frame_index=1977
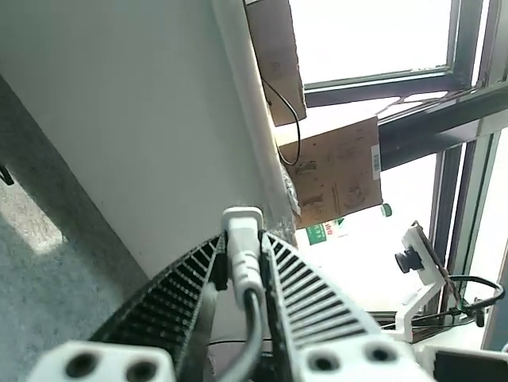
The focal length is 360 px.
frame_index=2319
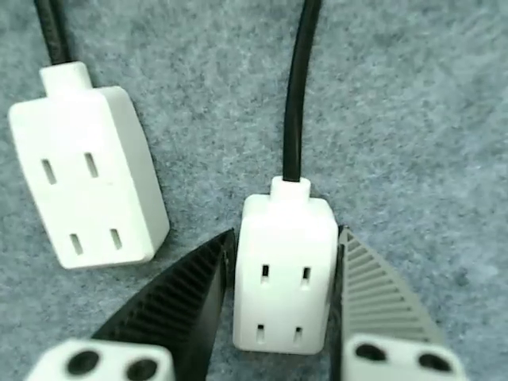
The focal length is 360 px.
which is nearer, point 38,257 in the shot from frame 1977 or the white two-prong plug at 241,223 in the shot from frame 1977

The white two-prong plug at 241,223 in the shot from frame 1977.

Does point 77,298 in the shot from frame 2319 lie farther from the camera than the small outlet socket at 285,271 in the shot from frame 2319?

Yes.

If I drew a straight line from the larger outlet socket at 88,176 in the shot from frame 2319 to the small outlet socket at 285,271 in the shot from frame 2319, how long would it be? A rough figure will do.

Approx. 6 centimeters.

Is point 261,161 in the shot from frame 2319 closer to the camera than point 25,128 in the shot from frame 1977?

Yes.

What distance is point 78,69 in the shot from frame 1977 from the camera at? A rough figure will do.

Approx. 39 centimeters.

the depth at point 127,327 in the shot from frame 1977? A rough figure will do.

Approx. 9 centimeters.

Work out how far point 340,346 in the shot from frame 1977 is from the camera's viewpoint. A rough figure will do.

Approx. 8 centimeters.

